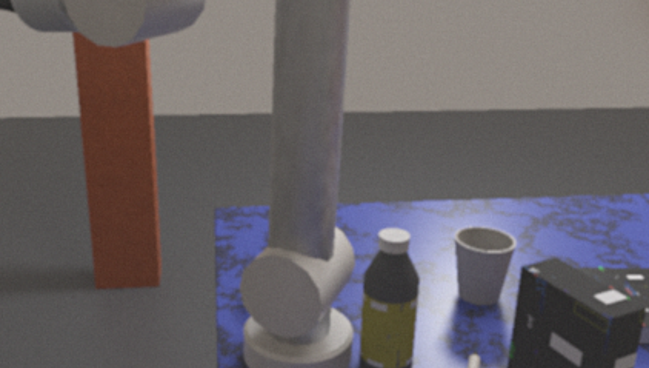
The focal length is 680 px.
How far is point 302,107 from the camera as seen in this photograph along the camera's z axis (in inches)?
23.53

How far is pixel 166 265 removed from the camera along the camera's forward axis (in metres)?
2.830

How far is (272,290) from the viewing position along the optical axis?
25.82 inches

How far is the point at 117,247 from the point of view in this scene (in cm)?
257.4

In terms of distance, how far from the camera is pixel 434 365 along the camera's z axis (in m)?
0.725

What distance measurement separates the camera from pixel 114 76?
234.1 cm

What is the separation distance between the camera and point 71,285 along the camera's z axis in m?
2.648

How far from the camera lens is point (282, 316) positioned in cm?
66.2
